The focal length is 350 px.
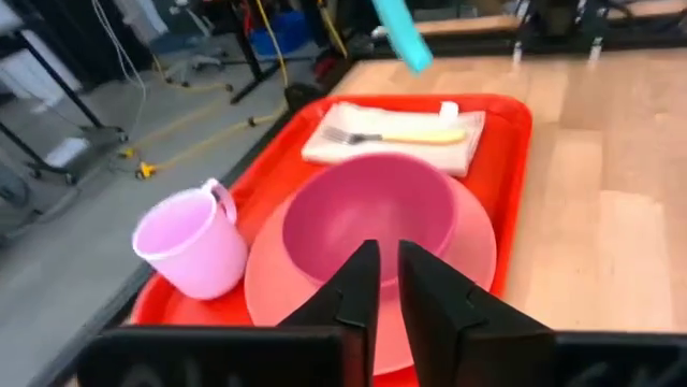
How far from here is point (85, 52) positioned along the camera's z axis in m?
3.899

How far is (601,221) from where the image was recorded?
0.324 m

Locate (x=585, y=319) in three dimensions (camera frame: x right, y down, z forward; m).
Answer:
(0.186, 0.095, 0.267)

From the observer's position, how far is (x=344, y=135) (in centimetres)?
51.5

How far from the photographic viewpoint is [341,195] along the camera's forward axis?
13.85 inches

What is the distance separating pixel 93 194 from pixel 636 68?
119.64 inches

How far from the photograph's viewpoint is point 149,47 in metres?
4.026

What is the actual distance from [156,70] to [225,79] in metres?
1.378

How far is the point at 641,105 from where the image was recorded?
1.385 ft

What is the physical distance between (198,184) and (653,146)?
89.25 inches

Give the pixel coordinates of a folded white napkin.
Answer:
[378,149]

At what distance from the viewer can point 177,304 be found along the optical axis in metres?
0.385

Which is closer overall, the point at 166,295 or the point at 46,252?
the point at 166,295

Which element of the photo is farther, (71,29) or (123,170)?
(71,29)

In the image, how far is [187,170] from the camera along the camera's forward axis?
240.0 cm

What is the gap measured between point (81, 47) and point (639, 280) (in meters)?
5.130

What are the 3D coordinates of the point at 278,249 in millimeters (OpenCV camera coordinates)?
(-74, 57, 376)

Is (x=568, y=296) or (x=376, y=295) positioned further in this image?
(x=568, y=296)
